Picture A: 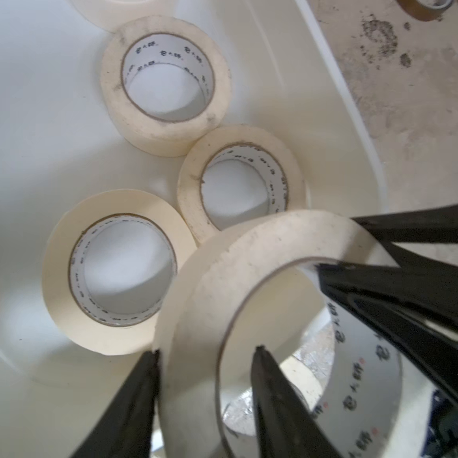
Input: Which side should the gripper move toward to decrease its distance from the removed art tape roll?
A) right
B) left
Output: B) left
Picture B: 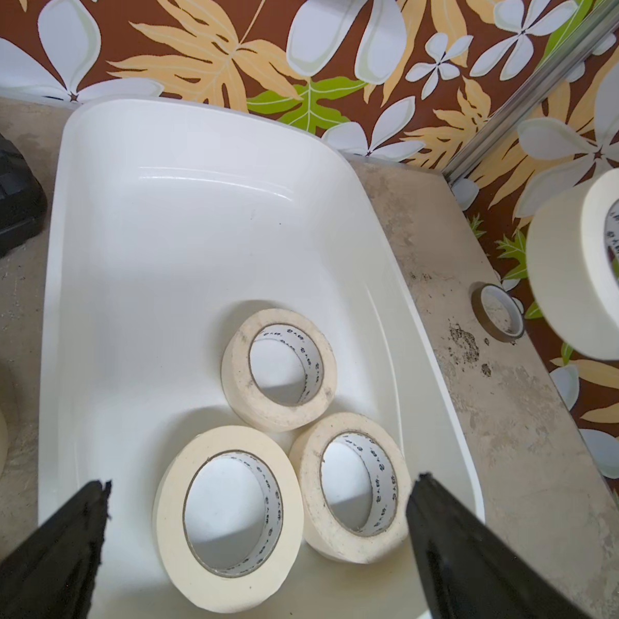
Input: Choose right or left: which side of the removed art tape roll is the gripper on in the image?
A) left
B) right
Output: A) left
